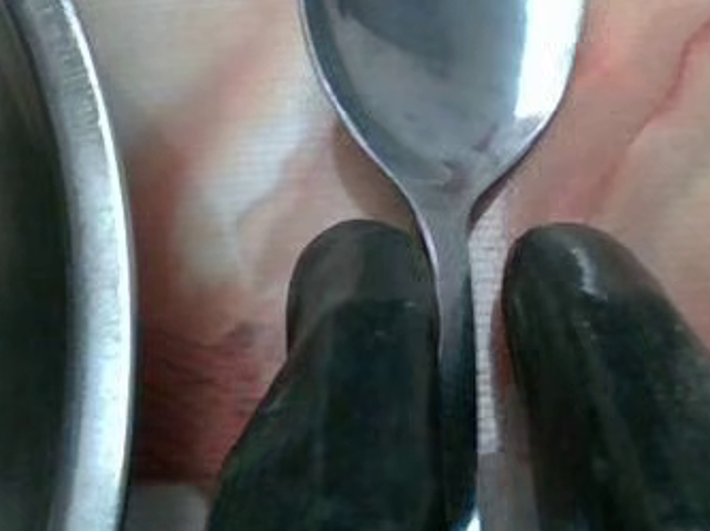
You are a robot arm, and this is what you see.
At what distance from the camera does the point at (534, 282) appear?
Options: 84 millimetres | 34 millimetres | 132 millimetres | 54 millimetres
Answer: 84 millimetres
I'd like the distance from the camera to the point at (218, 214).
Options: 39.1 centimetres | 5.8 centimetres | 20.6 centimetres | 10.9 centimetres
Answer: 10.9 centimetres
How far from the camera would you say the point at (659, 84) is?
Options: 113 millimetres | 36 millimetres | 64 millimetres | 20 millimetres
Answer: 113 millimetres
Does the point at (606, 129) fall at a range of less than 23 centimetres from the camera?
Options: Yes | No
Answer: Yes
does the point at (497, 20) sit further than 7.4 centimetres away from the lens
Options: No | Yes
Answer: Yes
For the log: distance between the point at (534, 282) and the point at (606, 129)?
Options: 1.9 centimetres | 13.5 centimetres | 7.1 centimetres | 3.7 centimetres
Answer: 3.7 centimetres
